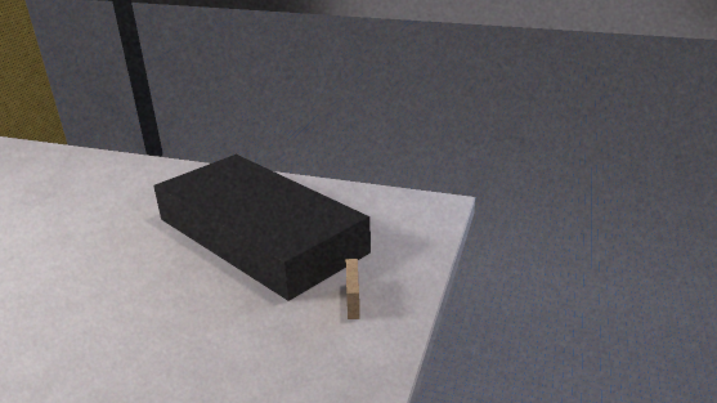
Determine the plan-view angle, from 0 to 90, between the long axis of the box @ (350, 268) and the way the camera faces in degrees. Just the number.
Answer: 1
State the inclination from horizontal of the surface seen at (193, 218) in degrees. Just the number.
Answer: 89
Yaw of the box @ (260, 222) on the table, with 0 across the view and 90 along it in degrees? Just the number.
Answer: 44
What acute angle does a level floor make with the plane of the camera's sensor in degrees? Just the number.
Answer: 61
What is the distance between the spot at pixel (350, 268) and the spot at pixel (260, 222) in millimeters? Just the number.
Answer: 126
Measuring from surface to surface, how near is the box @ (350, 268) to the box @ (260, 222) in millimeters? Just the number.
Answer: 24
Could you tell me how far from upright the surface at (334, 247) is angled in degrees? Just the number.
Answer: 0
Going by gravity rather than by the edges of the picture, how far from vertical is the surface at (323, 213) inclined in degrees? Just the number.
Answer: 90
